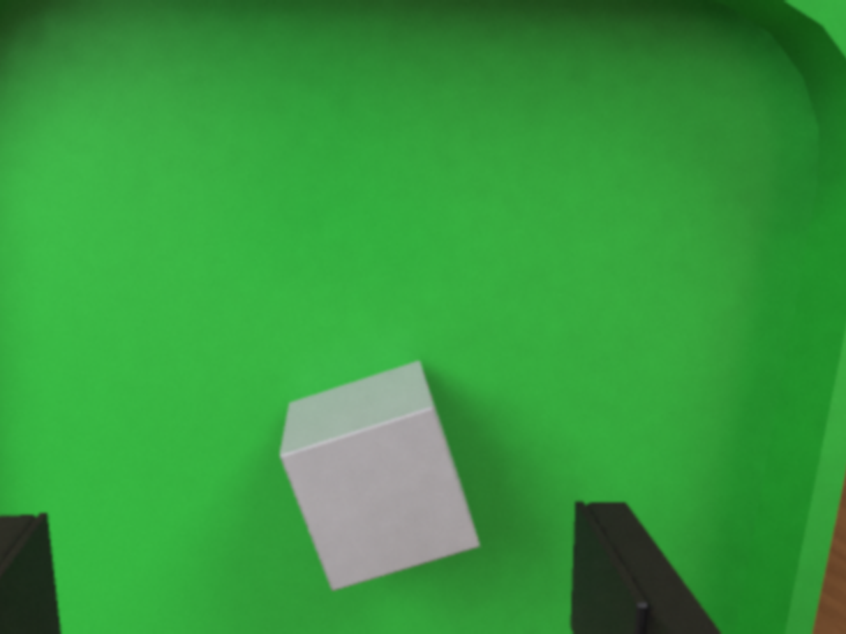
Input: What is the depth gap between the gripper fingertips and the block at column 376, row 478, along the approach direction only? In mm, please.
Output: 90 mm along the approach axis.
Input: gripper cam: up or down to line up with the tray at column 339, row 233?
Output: The gripper should go up.
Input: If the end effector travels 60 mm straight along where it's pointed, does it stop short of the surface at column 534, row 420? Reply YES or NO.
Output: YES.
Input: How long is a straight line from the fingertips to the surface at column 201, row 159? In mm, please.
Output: About 144 mm from the surface at column 201, row 159.
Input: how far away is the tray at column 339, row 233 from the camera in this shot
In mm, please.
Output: The camera is 247 mm from the tray at column 339, row 233.
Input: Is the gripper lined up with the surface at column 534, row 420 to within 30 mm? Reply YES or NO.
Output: NO.
